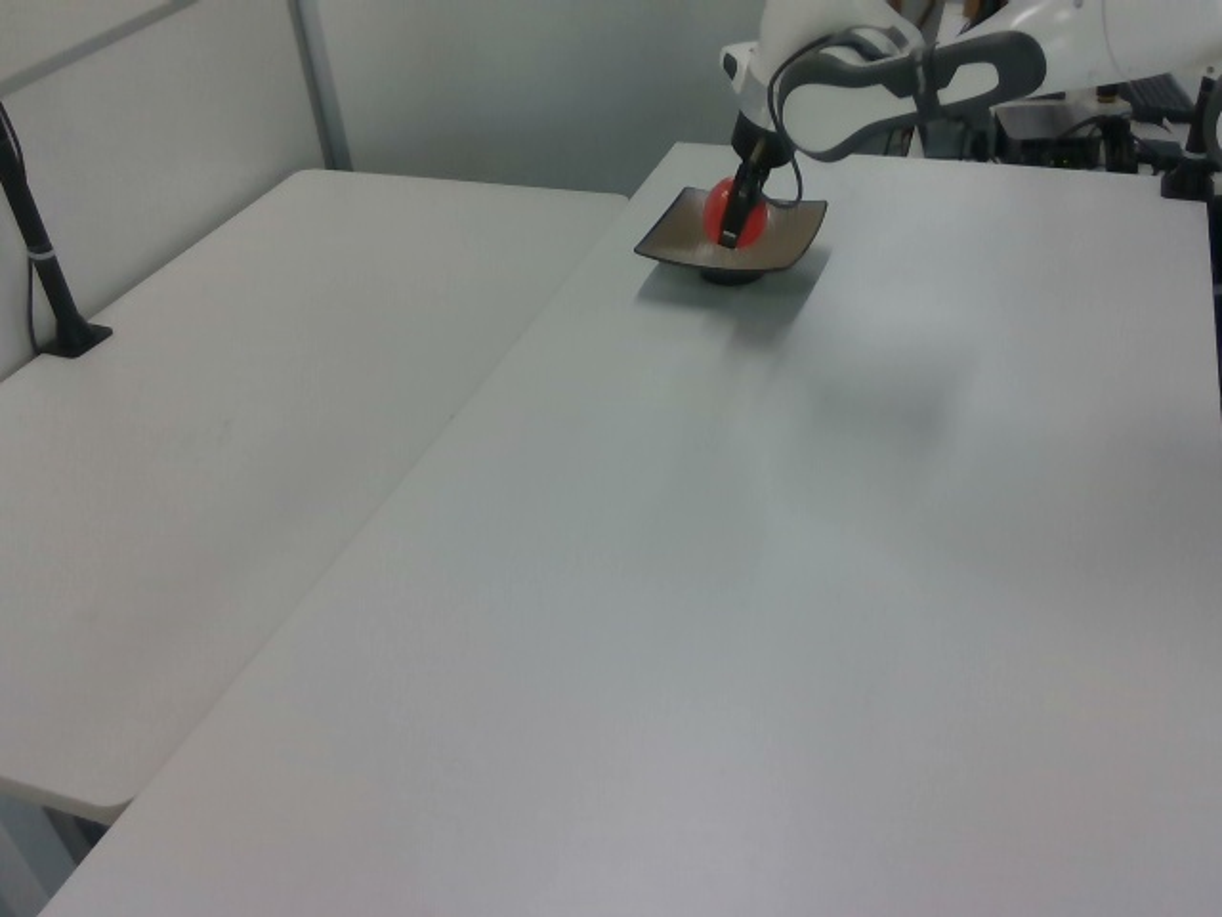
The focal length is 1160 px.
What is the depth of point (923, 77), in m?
1.05
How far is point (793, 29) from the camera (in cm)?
117.2
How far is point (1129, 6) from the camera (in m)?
0.95
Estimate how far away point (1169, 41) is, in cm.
94.4
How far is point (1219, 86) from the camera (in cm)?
90.6
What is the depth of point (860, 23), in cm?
115.5
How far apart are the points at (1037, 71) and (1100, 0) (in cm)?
7.1
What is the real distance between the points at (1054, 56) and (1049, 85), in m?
0.03
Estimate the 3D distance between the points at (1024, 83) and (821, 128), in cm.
18.9
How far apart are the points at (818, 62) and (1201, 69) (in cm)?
33.3
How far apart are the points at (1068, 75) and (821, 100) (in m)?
0.22
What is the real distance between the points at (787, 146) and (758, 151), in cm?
3.2
